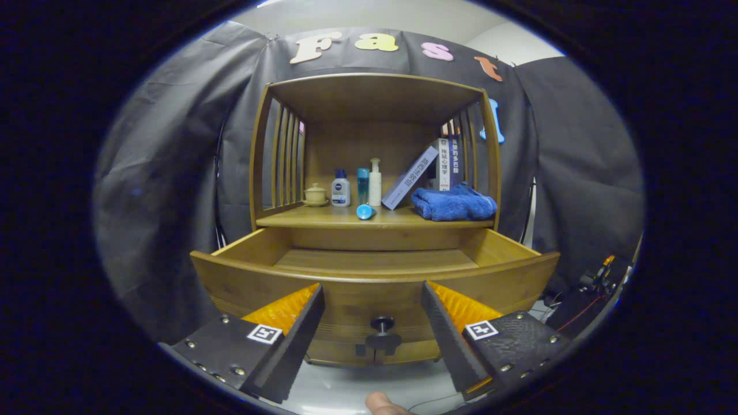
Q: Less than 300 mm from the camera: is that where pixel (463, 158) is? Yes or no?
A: no
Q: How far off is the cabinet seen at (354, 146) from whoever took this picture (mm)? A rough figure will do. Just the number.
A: 670
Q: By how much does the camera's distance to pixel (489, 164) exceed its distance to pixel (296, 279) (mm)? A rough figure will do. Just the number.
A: 227
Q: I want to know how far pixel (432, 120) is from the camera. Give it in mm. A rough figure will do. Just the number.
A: 602
